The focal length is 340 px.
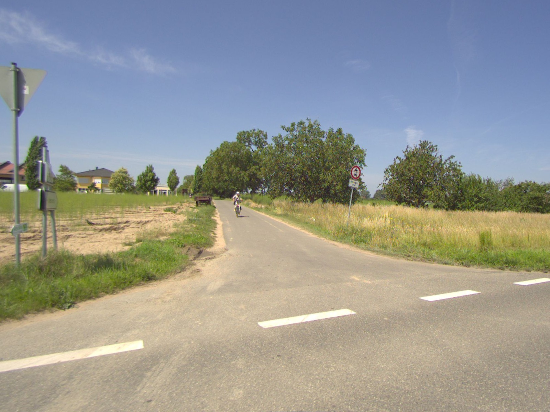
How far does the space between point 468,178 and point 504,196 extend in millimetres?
6613

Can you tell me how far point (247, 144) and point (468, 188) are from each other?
4267 cm

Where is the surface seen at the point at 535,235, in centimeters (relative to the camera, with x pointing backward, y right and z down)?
(-1532, 1243, 133)

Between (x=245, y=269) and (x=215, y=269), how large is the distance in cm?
69

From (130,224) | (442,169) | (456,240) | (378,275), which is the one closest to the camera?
(378,275)

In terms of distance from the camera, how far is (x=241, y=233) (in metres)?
14.6

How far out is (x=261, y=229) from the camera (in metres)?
16.4

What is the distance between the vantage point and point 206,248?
11396mm

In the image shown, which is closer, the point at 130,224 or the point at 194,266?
the point at 194,266

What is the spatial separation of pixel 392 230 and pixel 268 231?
5.63m

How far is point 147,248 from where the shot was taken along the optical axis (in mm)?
9151

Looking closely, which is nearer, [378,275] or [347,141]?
[378,275]

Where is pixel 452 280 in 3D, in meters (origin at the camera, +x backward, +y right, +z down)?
(-7.24, 3.93, 1.59)

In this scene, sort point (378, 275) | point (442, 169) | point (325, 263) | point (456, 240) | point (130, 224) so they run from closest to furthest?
point (378, 275), point (325, 263), point (456, 240), point (130, 224), point (442, 169)

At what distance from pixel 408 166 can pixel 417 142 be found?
4.06 m

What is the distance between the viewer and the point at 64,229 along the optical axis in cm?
1330

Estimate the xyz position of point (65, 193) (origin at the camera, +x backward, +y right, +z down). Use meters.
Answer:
(-39.67, -23.33, -1.37)

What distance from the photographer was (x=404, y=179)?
1387 inches

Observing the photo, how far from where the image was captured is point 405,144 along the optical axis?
3777cm

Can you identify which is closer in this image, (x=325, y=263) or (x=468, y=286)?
(x=468, y=286)

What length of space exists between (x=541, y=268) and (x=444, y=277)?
399 centimetres

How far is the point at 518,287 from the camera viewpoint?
6.55 m

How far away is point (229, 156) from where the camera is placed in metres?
64.1
